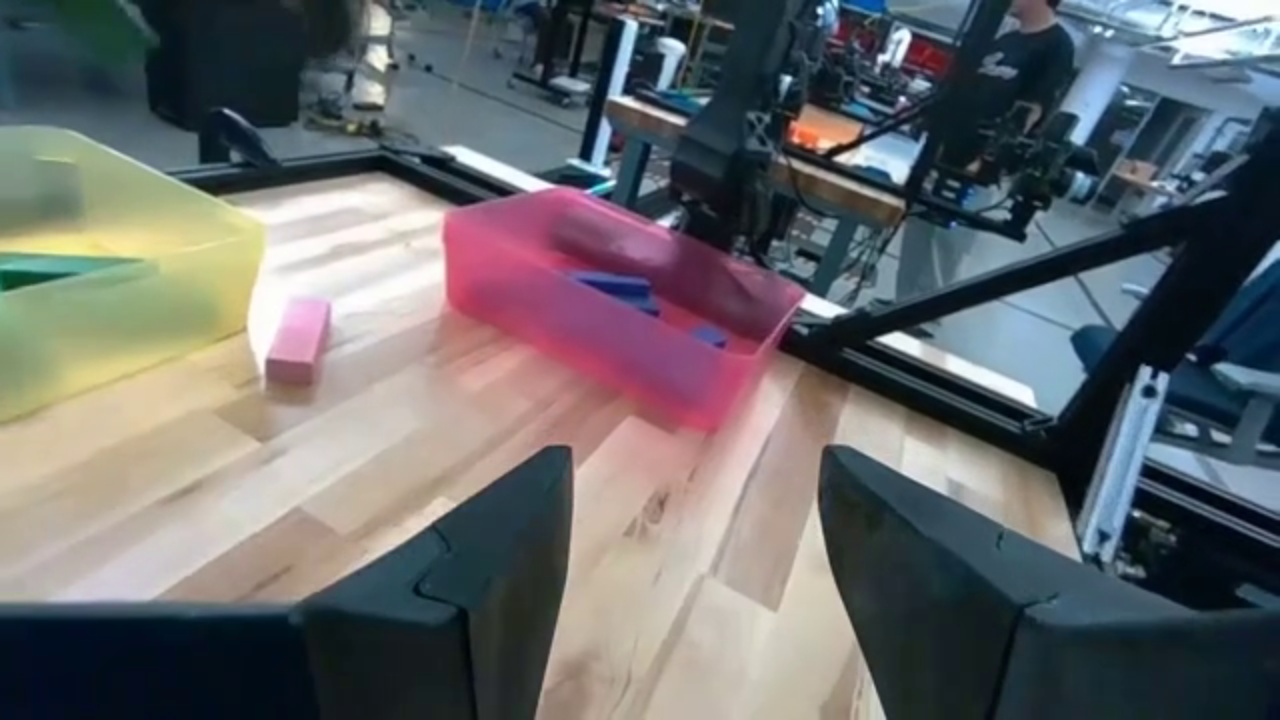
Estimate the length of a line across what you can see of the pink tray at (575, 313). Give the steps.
Actual size ≈ 25.6 cm
Opposite edges: (453, 212), (763, 367)
Apparent size = √((763 − 453)² + (367 − 212)²) = 347 px
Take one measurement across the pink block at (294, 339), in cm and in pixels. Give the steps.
Actual size ≈ 2.9 cm
Opposite edges: (276, 334), (322, 348)
Apparent size = √((322 − 276)² + (348 − 334)²) = 48 px
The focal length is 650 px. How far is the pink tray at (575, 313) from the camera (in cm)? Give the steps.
Depth = focal length × actual size / apparent size = 650 × 25.6 / 347 = 48.0 cm
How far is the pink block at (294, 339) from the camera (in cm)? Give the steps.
Depth = focal length × actual size / apparent size = 650 × 2.9 / 48 = 39.3 cm
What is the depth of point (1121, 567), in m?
0.57
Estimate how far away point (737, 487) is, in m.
0.41
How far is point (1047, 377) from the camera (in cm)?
292.5
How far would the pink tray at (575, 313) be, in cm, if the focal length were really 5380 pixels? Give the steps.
Depth = focal length × actual size / apparent size = 5380 × 25.6 / 347 = 396.9 cm
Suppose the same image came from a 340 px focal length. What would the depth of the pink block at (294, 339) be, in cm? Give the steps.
Depth = focal length × actual size / apparent size = 340 × 2.9 / 48 = 20.5 cm
